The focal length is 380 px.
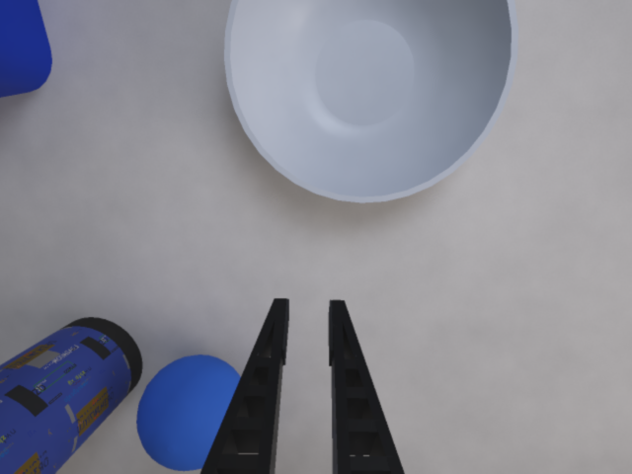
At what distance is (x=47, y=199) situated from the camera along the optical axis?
10.16 inches

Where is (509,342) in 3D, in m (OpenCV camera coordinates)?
(0.128, 0.069, 0.249)

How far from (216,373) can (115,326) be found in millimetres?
92

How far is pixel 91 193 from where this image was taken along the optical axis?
10.01 inches

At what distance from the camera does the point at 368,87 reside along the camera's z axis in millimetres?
219

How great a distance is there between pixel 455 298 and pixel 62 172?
0.885 ft

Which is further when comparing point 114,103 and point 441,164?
point 114,103

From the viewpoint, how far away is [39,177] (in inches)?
10.05

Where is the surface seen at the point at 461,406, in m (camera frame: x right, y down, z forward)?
(0.101, 0.117, 0.262)

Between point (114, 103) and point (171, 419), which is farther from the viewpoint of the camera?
point (114, 103)

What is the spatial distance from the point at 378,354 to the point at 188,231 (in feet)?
0.500

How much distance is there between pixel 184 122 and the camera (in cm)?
23.8

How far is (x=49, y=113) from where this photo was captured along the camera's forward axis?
0.804 ft

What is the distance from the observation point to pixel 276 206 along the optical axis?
24.4 cm

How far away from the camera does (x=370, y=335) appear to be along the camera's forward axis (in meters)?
0.257

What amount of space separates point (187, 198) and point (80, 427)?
0.144 meters

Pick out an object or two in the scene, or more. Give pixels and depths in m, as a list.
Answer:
- ball (185, 410): 0.213 m
- bowl (369, 88): 0.219 m

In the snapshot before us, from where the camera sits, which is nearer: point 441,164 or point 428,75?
point 441,164
